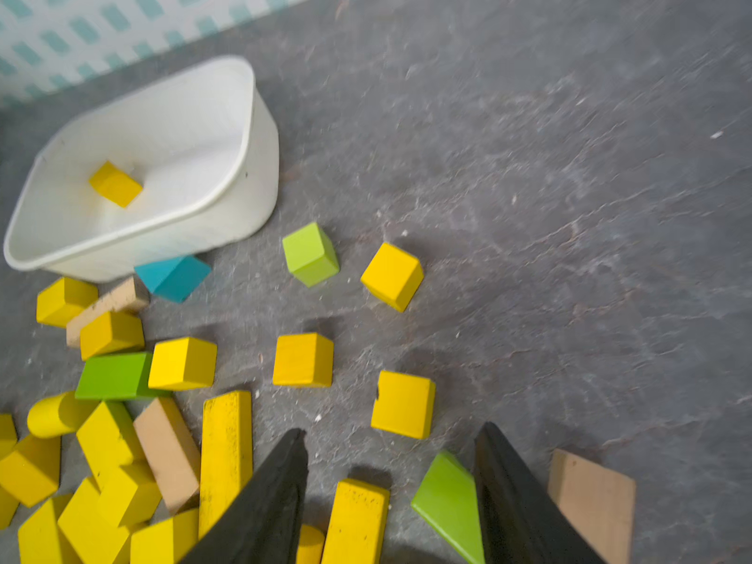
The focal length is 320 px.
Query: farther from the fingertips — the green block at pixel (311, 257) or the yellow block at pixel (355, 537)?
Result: The green block
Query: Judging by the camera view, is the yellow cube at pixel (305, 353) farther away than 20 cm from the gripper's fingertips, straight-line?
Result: No
